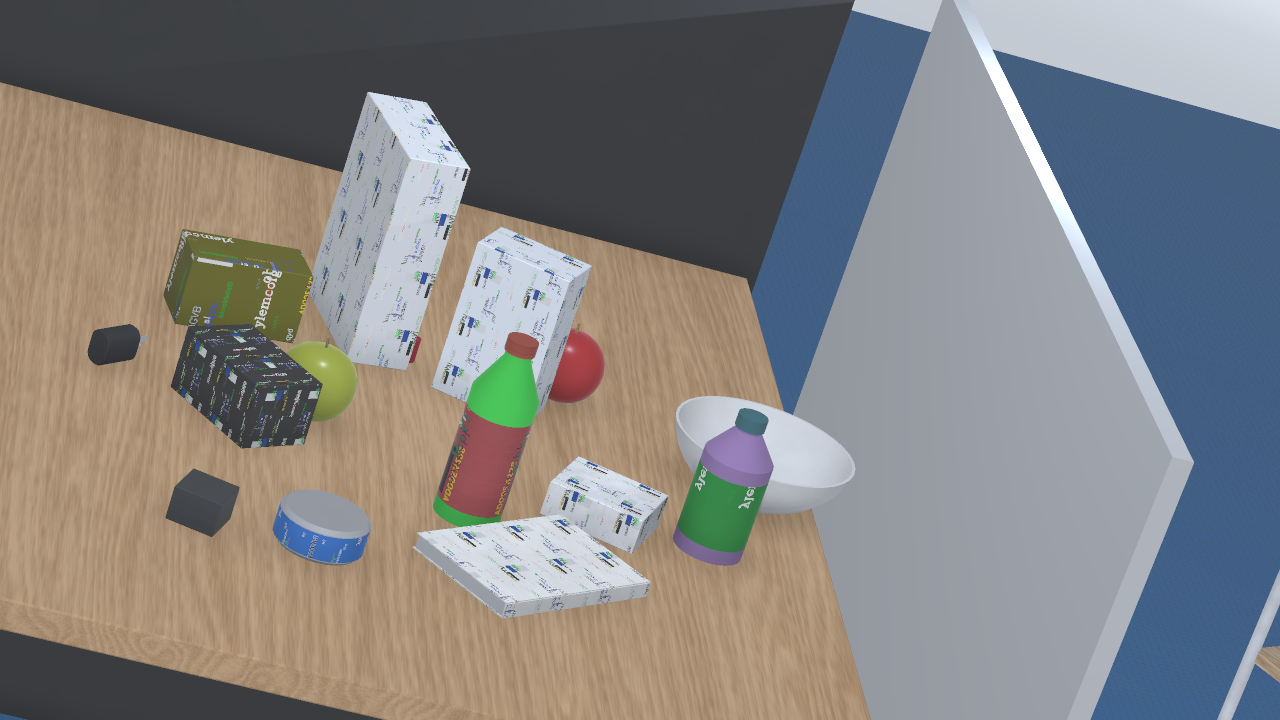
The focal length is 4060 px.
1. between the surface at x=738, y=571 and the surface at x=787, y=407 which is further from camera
the surface at x=787, y=407
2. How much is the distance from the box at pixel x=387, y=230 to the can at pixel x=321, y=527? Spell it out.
forty-eight centimetres
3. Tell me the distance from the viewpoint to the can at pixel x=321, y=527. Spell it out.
three hundred sixty-two centimetres
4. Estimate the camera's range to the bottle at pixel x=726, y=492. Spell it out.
three hundred eighty-seven centimetres
